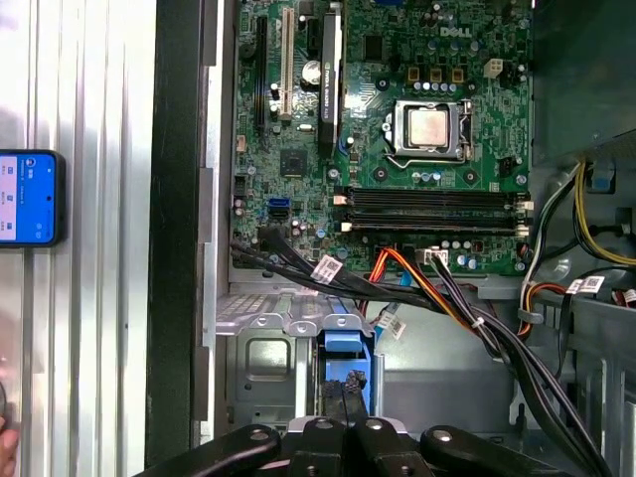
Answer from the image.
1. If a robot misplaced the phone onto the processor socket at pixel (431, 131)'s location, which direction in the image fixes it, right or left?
left
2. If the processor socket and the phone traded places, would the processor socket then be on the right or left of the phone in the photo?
left
